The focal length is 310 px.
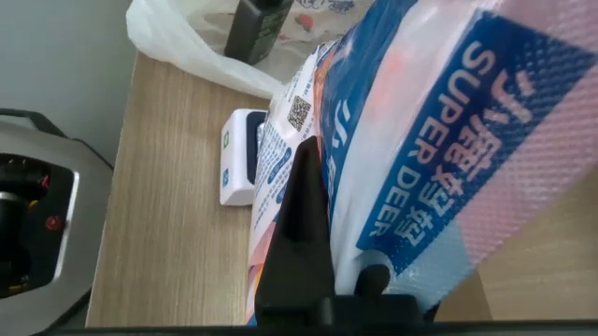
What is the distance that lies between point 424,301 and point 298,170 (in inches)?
1.92

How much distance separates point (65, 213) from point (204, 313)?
676 millimetres

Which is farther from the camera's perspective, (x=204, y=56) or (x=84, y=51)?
(x=84, y=51)

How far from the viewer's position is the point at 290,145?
0.134 metres

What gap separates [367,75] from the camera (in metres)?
0.063

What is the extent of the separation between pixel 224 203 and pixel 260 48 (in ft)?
0.681

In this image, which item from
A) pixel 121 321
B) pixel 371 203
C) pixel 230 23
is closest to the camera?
pixel 371 203

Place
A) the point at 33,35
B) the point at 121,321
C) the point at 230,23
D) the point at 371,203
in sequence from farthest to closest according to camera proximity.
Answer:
1. the point at 33,35
2. the point at 230,23
3. the point at 121,321
4. the point at 371,203

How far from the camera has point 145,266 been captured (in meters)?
0.274

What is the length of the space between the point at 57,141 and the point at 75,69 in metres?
0.329

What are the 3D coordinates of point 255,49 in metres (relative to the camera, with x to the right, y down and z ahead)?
(-0.052, -0.148, 0.389)

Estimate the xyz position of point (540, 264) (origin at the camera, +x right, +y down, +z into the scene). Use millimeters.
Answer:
(279, 113, 346)

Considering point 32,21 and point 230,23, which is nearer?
point 230,23

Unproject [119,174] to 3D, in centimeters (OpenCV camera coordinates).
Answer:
(-17.3, 0.8, 29.8)

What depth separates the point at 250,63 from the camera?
0.409 meters

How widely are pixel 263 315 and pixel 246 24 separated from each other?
0.355 m

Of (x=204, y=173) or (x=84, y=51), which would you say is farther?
(x=84, y=51)

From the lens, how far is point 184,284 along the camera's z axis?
11.01 inches

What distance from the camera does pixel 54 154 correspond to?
0.793 meters

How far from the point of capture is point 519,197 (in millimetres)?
48

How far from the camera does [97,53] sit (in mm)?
1075

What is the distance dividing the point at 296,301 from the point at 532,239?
0.403 m

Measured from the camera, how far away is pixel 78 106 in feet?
3.198
